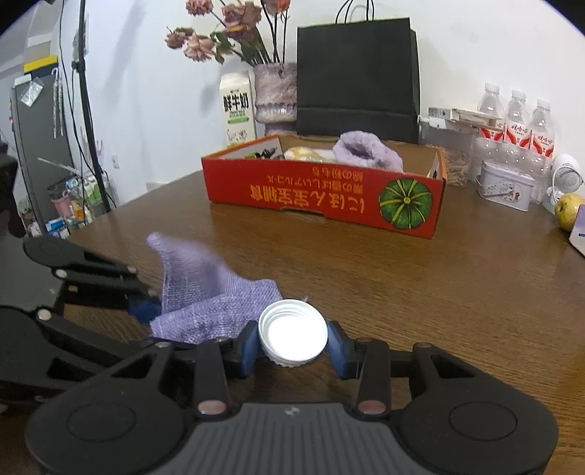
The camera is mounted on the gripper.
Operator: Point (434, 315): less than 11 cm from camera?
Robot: Nope
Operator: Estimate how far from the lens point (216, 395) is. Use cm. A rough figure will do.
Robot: The depth is 6 cm.
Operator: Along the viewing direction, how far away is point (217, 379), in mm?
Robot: Somewhere near 69 mm.
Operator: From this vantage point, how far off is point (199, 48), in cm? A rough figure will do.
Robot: It's 44 cm away.
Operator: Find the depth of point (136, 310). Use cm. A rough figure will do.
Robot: Estimated at 17 cm.
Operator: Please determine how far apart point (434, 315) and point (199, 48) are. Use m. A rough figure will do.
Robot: I'd say 0.66 m.
